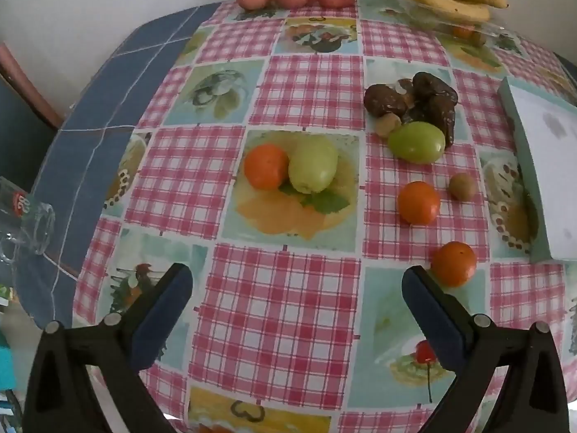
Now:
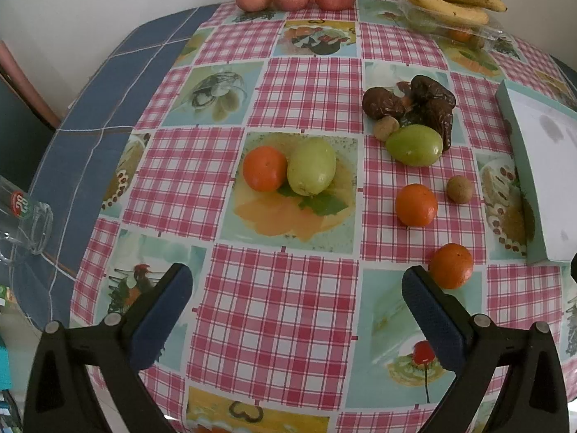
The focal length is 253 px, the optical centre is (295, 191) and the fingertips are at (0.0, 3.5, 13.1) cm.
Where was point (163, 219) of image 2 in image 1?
[165, 218]
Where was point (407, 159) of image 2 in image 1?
[409, 156]
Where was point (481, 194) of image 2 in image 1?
[484, 192]
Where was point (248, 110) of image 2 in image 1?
[249, 108]
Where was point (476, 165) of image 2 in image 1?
[479, 163]
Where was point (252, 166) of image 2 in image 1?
[253, 164]
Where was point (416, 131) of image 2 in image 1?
[419, 128]
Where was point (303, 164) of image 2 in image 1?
[305, 162]
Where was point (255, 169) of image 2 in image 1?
[257, 167]
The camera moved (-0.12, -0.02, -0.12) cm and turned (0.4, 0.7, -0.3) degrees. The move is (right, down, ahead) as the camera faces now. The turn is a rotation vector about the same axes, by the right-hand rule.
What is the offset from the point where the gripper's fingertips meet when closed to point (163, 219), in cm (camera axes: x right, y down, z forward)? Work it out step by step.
In image 1: (165, 218)
Lens distortion: too large to triangulate
Depth ≈ 22.3 cm
Right of the camera ≈ -12.9 cm
Down from the camera ≈ 2.8 cm
From the fingertips = (right, down, depth) − fingertips = (-12.9, 2.8, 22.3) − (0.0, 3.5, 13.1) = (-12.9, -0.7, 9.2) cm
Would the fingertips close on that exact spot? no
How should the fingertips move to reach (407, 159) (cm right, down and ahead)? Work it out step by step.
In image 1: (409, 156)
Lens distortion: small
Without the rotation = (409, 156) rotated by (-0.4, -0.7, 0.3) degrees = (405, 159)
Disparity in x = 405 − 407 = -2 px, too small to triangulate
Depth ≈ 20.4 cm
Right of the camera ≈ 9.8 cm
Down from the camera ≈ -2.8 cm
From the fingertips = (right, down, depth) − fingertips = (9.8, -2.8, 20.4) − (0.0, 3.5, 13.1) = (9.8, -6.3, 7.3) cm
Would the fingertips close on that exact spot? no
